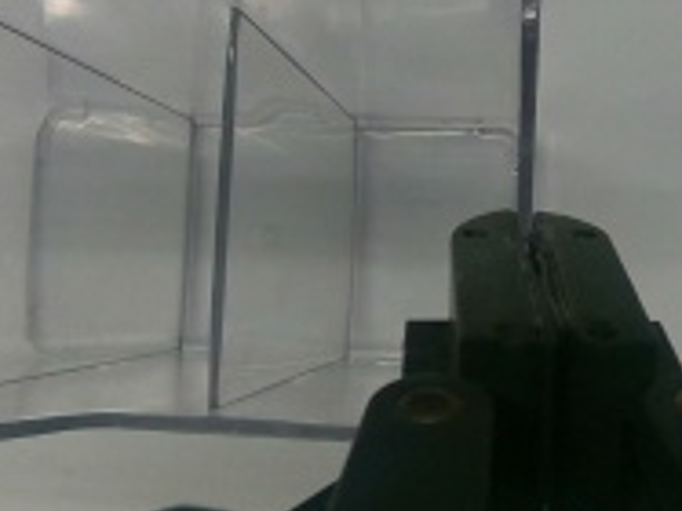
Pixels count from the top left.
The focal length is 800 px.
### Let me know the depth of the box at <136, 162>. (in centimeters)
Looks like 21.1 centimeters.

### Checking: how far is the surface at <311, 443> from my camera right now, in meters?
The surface at <311, 443> sits about 0.202 meters away.

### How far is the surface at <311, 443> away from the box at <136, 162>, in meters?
Estimated: 0.084 meters.

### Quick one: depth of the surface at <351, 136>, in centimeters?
19.7 centimeters or so.

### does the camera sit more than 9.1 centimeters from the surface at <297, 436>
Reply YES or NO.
YES

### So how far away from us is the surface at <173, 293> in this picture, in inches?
Looks like 8.2 inches.

